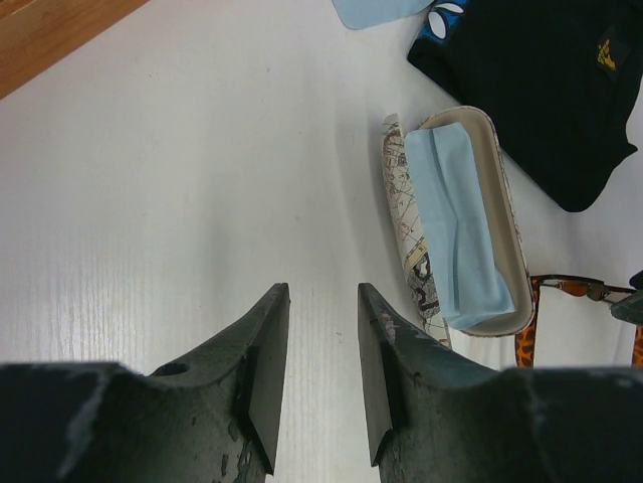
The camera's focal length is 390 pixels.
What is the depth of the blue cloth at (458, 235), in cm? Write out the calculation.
Real size: about 13.7 cm
Edges: (430, 128), (481, 321)
Apparent size = sqrt((481 - 430)^2 + (321 - 128)^2) = 200 px
Distance from the camera = focal length * real size / apparent size = 390 * 13.7 / 200 = 26.7 cm
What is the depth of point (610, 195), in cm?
36.7
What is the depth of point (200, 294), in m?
0.232
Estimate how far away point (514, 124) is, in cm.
30.7
